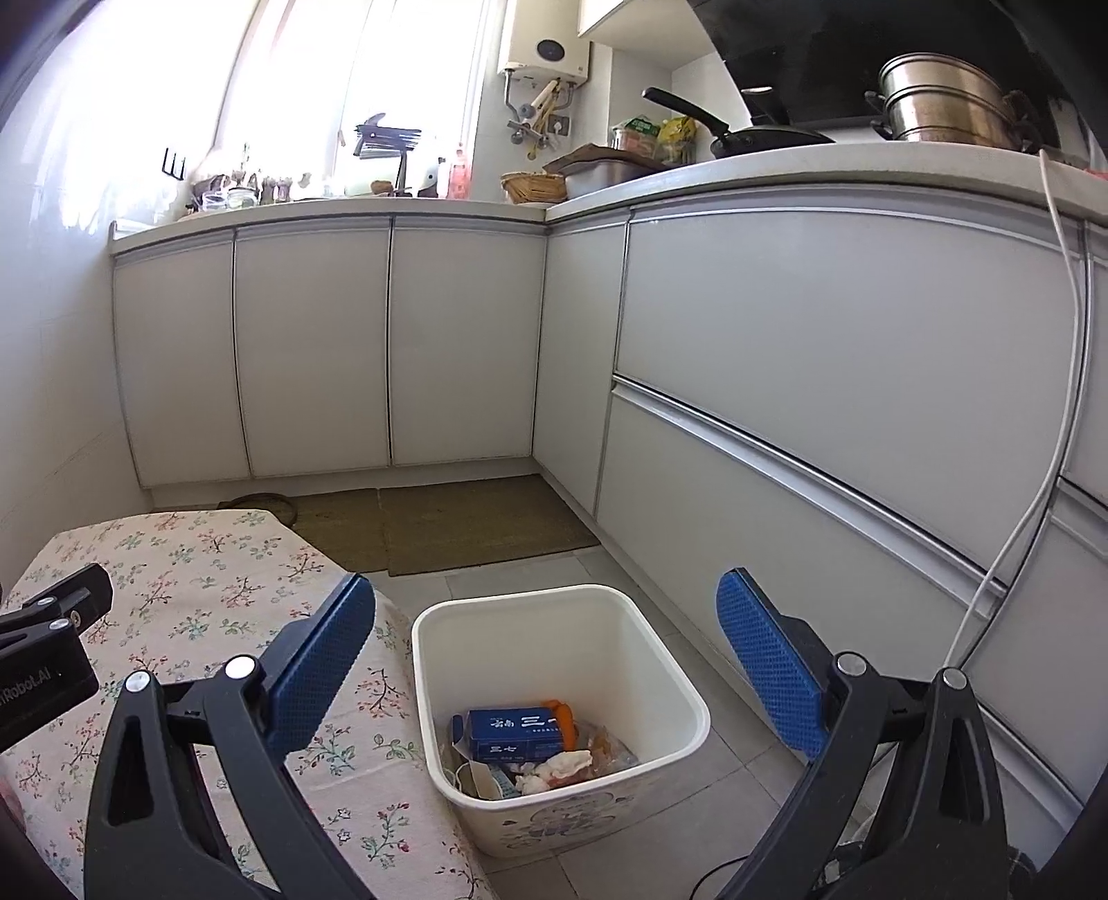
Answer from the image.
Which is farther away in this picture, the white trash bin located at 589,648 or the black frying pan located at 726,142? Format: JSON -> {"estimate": "black frying pan"}
